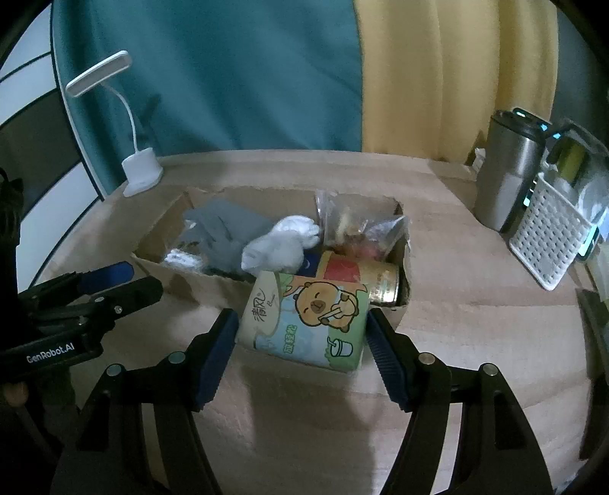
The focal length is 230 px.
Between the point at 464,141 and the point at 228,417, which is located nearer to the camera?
the point at 228,417

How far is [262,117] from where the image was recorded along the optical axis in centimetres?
44.3

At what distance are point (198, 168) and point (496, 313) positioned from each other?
59.2cm

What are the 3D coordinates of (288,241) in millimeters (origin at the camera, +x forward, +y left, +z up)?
(204, 11, 6)

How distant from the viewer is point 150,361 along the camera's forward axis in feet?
0.604

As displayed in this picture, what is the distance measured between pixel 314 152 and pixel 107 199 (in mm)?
553

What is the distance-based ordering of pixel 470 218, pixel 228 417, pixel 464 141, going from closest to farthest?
1. pixel 228 417
2. pixel 470 218
3. pixel 464 141

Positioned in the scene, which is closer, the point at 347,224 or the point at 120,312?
the point at 120,312

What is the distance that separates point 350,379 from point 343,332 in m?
0.096

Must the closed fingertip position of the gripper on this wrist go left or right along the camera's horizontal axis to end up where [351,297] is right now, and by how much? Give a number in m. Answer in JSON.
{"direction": "right", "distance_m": 0.024}

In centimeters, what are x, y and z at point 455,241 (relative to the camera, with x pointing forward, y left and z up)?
(25.5, -19.8, 0.9)

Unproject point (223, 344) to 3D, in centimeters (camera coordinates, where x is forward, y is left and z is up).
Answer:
(9.2, 3.4, -4.1)

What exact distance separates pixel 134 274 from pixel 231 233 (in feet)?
0.567

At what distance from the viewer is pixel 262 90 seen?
15.36 inches

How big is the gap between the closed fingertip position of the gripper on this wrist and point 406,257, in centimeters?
8.9

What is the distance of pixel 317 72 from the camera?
34.3 centimetres

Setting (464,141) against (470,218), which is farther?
(464,141)

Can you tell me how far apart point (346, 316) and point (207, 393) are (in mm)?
70

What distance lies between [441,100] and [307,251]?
38.0 centimetres

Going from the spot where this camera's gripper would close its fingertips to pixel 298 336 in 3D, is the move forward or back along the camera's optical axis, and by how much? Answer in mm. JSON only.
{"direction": "back", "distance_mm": 25}

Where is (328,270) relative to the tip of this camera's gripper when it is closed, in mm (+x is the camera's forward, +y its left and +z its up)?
(42, -19, 21)

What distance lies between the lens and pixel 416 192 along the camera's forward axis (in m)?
0.337

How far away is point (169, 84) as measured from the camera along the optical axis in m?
0.379

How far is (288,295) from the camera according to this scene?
0.390 ft

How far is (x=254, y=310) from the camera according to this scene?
117 millimetres

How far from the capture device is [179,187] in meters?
0.427

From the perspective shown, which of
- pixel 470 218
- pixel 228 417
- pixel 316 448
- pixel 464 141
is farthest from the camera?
pixel 464 141
